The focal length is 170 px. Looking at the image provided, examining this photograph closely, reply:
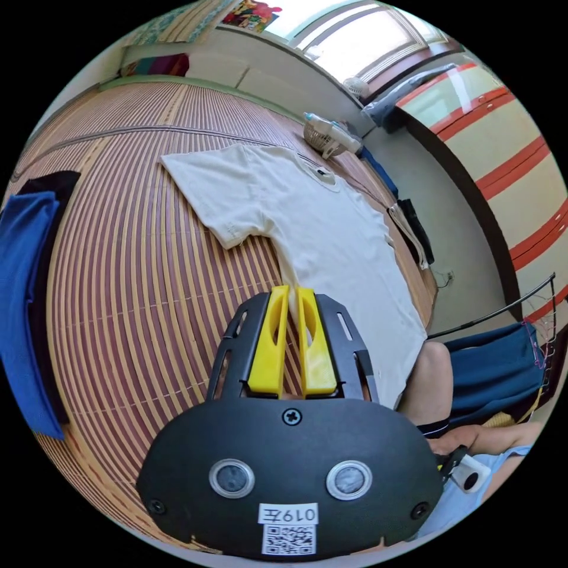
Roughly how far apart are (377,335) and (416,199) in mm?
1685

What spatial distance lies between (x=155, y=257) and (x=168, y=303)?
0.052 m

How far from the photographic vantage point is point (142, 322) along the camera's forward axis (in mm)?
114

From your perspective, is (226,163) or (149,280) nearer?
(149,280)

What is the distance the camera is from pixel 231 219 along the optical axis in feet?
0.630

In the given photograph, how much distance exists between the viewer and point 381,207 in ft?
2.704

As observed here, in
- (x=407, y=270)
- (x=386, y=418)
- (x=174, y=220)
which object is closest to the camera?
(x=386, y=418)

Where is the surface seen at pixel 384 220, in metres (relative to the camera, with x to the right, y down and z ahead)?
(0.488, -0.336, 0.703)

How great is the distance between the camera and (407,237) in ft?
2.692

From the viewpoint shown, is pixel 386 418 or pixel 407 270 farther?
pixel 407 270

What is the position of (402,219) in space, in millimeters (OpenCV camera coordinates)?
(692, -411, 803)

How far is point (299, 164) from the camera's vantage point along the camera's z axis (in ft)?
1.185

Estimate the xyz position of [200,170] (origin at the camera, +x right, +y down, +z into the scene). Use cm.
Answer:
(-13.6, -18.9, 20.6)

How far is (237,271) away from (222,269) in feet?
0.060

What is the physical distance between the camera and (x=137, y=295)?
119 millimetres

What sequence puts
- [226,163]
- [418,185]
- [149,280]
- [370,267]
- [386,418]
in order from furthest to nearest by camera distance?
[418,185]
[370,267]
[226,163]
[149,280]
[386,418]

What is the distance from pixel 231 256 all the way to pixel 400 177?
1.950m

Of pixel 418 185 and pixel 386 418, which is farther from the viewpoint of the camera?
pixel 418 185

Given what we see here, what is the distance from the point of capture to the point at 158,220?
15.1 cm

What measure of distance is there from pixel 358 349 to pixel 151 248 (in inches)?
7.93

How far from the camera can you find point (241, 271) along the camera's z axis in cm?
19.1

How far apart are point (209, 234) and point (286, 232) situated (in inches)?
4.39

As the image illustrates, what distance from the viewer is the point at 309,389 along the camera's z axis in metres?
0.061
